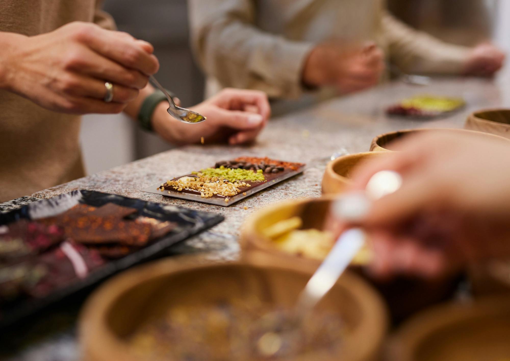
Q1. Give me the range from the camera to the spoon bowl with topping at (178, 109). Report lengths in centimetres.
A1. Approx. 78.0 cm.

